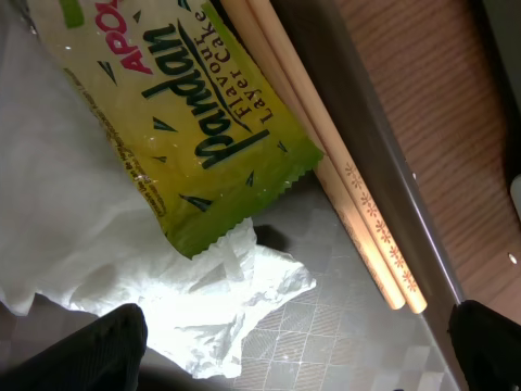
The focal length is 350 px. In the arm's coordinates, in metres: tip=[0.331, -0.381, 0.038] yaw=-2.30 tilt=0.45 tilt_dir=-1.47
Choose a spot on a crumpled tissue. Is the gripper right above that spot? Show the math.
Crumpled tissue: at (200, 304)
Going straight down, the gripper lands at: (272, 284)
Error right in the picture ≈ -0.024 m
Error up in the picture ≈ -0.004 m
Picture right, in the arm's axes = (cos(yaw), sin(yaw)) = (cos(-2.30), sin(-2.30)) = (-0.666, -0.746)
Picture up, in the arm's axes = (-sin(yaw), cos(yaw)) = (0.746, -0.666)
Move = error right × picture right + error up × picture up = -0.024 × (-0.666, -0.746) + (-0.004) × (0.746, -0.666) = (0.013, 0.021) m
New position = tip + move = (0.331, -0.381) + (0.013, 0.021) = (0.344, -0.360) m
Distance to move = √(0.013² + 0.021²) = 0.025 m
Lined up (within 0.02 m)? 0.025 ≥ 0.02, so no
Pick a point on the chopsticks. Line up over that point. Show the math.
Chopsticks: at (352, 206)
Going straight down, the gripper lands at: (272, 284)
Error right in the picture ≈ 0.031 m
Error up in the picture ≈ 0.025 m
Picture right, in the arm's axes = (cos(yaw), sin(yaw)) = (cos(-2.30), sin(-2.30)) = (-0.666, -0.746)
Picture up, in the arm's axes = (-sin(yaw), cos(yaw)) = (0.746, -0.666)
Move = error right × picture right + error up × picture up = 0.031 × (-0.666, -0.746) + 0.025 × (0.746, -0.666) = (-0.002, -0.040) m
New position = tip + move = (0.331, -0.381) + (-0.002, -0.040) = (0.329, -0.421) m
Distance to move = √((-0.002)² + (-0.040)²) = 0.040 m
Already lined up (within 0.02 m)? 0.040 ≥ 0.02, so no
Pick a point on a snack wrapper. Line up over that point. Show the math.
Snack wrapper: at (177, 120)
Going straight down, the gripper lands at: (272, 284)
Error right in the picture ≈ -0.029 m
Error up in the picture ≈ 0.053 m
Picture right, in the arm's axes = (cos(yaw), sin(yaw)) = (cos(-2.30), sin(-2.30)) = (-0.666, -0.746)
Picture up, in the arm's axes = (-sin(yaw), cos(yaw)) = (0.746, -0.666)
Move = error right × picture right + error up × picture up = -0.029 × (-0.666, -0.746) + 0.053 × (0.746, -0.666) = (0.059, -0.014) m
New position = tip + move = (0.331, -0.381) + (0.059, -0.014) = (0.390, -0.395) m
Distance to move = √(0.059² + (-0.014)²) = 0.061 m
Already lined up (within 0.02 m)? 0.061 ≥ 0.02, so no
